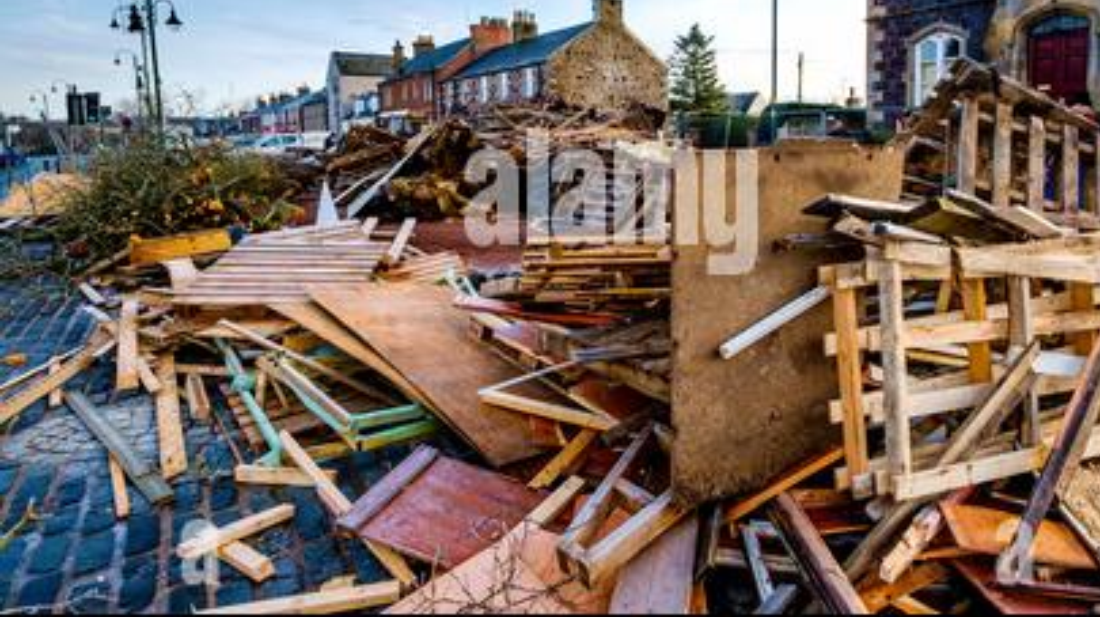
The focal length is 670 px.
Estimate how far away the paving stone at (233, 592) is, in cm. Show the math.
Endpoints: (217, 590), (254, 590)
Actual size ≈ 16.3 cm
Apparent size = 254 - 217 = 37 px
Depth = focal length × actual size / apparent size = 670 × 16.3 / 37 = 295.2 cm
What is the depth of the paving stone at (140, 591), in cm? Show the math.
Endpoints: (141, 566), (141, 611)
Actual size ≈ 20.0 cm
Apparent size = 611 - 566 = 45 px
Depth = focal length × actual size / apparent size = 670 × 20.0 / 45 = 297.8 cm
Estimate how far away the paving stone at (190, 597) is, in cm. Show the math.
Endpoints: (168, 600), (207, 600)
Actual size ≈ 16.8 cm
Apparent size = 207 - 168 = 39 px
Depth = focal length × actual size / apparent size = 670 × 16.8 / 39 = 288.6 cm
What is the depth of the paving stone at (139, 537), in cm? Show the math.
Endpoints: (141, 515), (141, 554)
Actual size ≈ 19.4 cm
Apparent size = 554 - 515 = 39 px
Depth = focal length × actual size / apparent size = 670 × 19.4 / 39 = 333.3 cm
